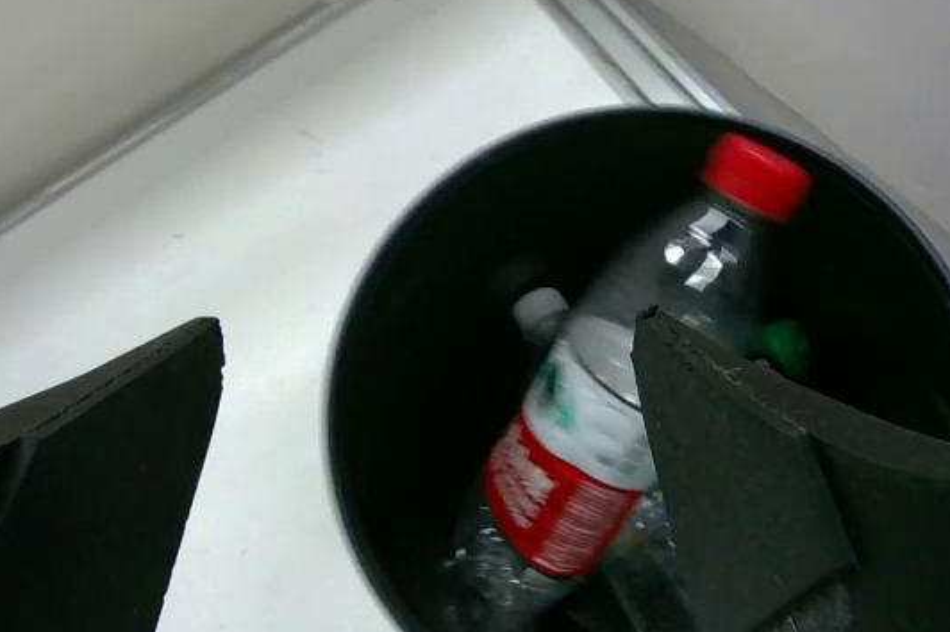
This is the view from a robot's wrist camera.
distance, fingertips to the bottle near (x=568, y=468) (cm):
16
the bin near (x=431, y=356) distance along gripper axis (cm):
10
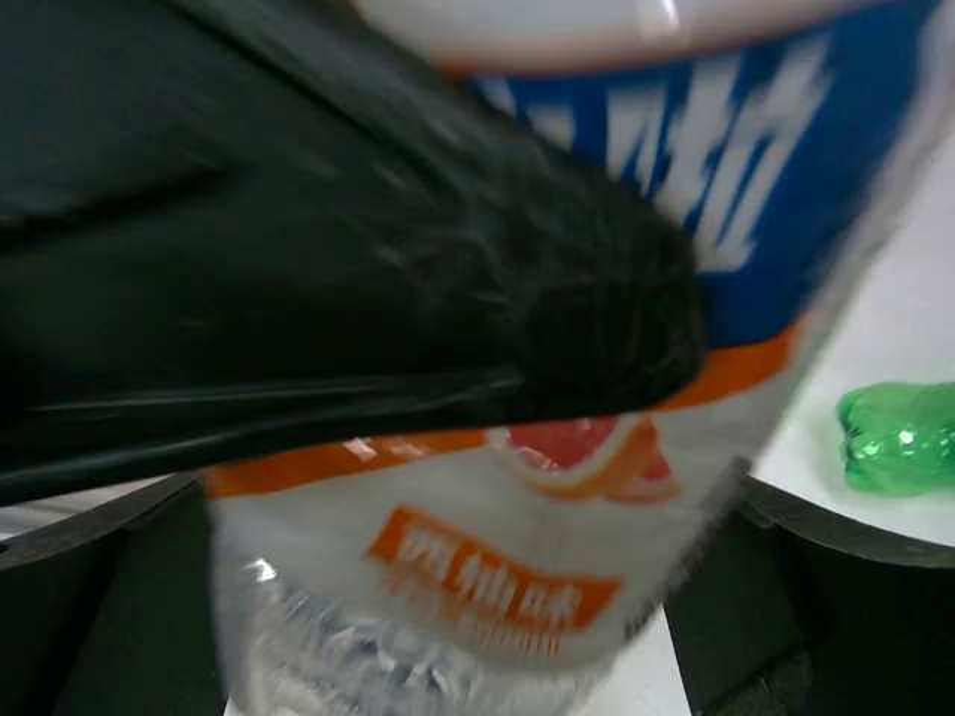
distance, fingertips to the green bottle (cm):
27
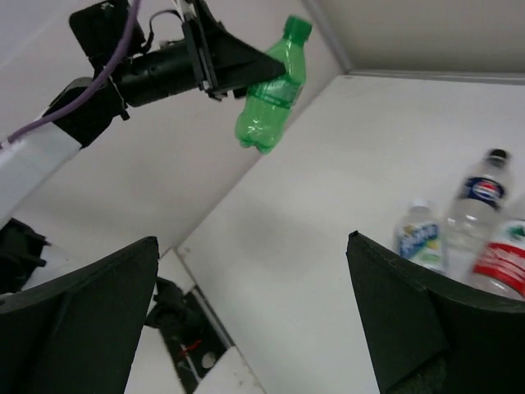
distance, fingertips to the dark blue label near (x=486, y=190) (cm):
43
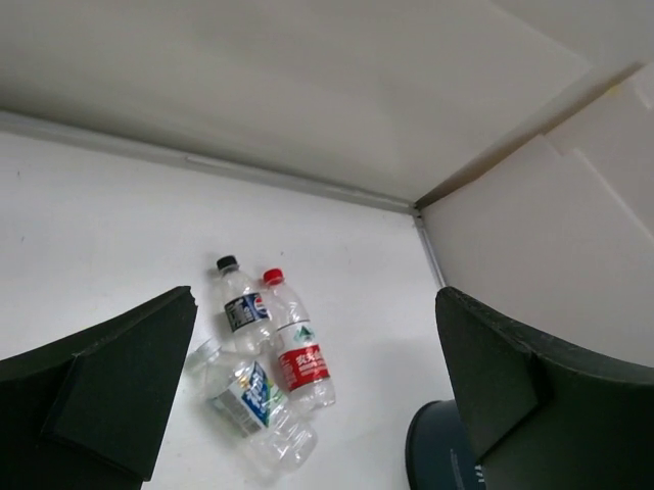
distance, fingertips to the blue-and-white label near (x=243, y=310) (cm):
43
